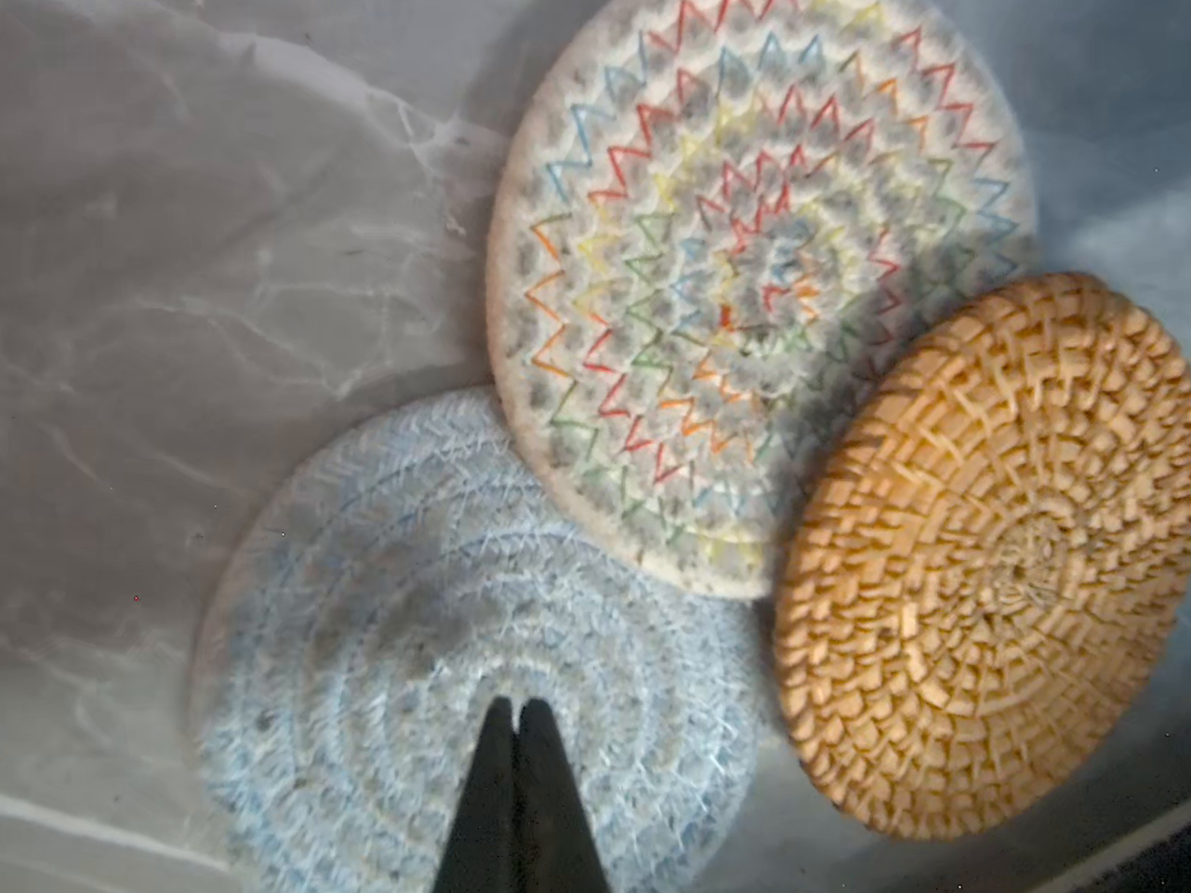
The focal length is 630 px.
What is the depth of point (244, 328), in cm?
10.3
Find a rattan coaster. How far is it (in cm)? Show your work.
Position in the image: (1003, 520)
Edges: (835, 802), (1152, 318)
Size in pixels = √((1152 - 835)² + (802 - 318)²) = 579 px
Physical size ≈ 10.5 cm
Depth = focal length × physical size / size in pixels = 630 × 10.5 / 579 = 11.4 cm
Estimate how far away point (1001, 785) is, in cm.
13.1
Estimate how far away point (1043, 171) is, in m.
0.124
